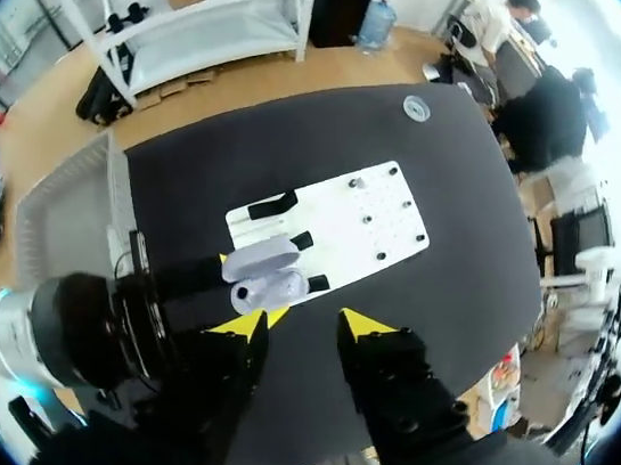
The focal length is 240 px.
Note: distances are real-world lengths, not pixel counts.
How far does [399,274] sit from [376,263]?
4.7 cm

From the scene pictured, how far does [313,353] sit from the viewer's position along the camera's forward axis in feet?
1.078

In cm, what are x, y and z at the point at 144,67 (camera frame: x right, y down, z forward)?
(-106.9, -104.5, 98.7)

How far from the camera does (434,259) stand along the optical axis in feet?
1.250

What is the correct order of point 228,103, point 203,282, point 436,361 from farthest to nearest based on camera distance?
1. point 228,103
2. point 436,361
3. point 203,282

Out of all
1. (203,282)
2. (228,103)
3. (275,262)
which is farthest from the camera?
(228,103)

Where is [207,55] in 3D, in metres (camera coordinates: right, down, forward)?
(-0.614, -1.052, 1.051)

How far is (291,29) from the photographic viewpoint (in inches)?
45.36

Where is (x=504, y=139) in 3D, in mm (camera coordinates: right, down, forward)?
(1405, -661, 1226)

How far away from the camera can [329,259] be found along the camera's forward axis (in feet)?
1.142

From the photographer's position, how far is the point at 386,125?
16.21 inches

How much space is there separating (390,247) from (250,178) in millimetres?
244

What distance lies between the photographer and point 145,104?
1077 millimetres

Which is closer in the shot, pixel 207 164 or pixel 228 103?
pixel 207 164

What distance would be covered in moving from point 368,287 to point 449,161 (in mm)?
310

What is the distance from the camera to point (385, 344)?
80mm

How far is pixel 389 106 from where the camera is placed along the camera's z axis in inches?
16.62

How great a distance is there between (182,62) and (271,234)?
4.665 feet

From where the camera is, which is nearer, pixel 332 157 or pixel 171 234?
pixel 171 234

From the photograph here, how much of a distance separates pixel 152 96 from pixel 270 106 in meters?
1.312

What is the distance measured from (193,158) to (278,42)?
1284mm

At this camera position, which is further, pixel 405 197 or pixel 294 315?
pixel 405 197

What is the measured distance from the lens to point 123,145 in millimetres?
1061
